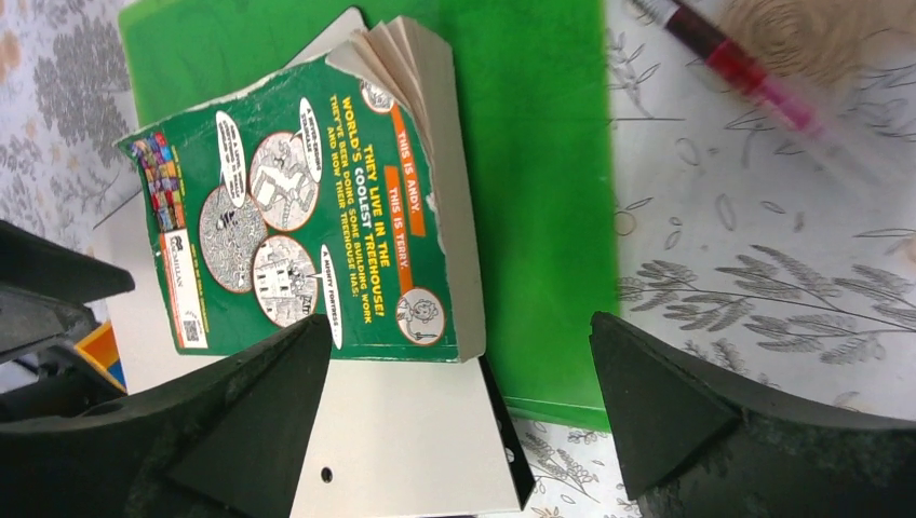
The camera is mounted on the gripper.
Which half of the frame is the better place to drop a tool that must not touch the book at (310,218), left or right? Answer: right
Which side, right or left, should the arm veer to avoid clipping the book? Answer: right
